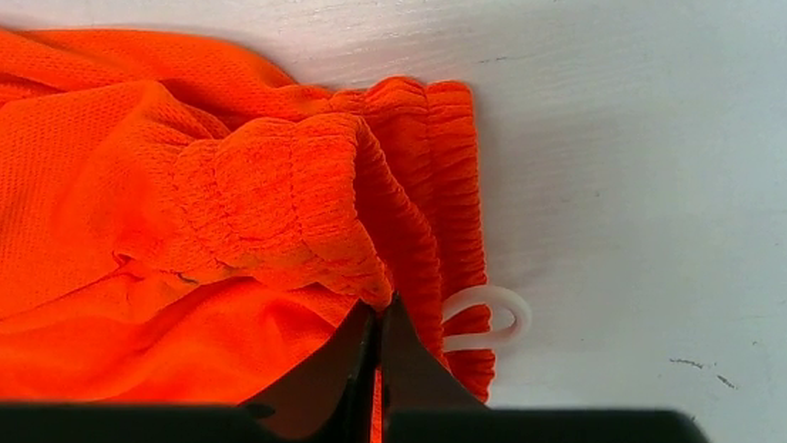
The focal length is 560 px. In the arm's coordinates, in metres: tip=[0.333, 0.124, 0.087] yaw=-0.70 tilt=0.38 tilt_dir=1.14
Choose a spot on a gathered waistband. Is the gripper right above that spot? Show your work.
Gathered waistband: pixel (433, 180)
Where the gripper would land: (392, 260)
Gap right in the image ≈ 0.011 m
Gap up in the image ≈ 0.015 m
Image right, in the arm's axes = (cos(yaw), sin(yaw)) = (cos(-0.70), sin(-0.70)) = (0.765, -0.644)
Image up, in the arm's axes = (-sin(yaw), cos(yaw)) = (0.644, 0.765)
Move = gap right * image right + gap up * image up = 0.011 * (0.765, -0.644) + 0.015 * (0.644, 0.765) = (0.018, 0.004) m
Goal = tip + move = (0.333, 0.124) + (0.018, 0.004) = (0.351, 0.128) m
Length of the move = sqrt(0.018^2 + 0.004^2) = 0.018 m
Lined up (within 0.02 m)? 0.018 < 0.02, so yes
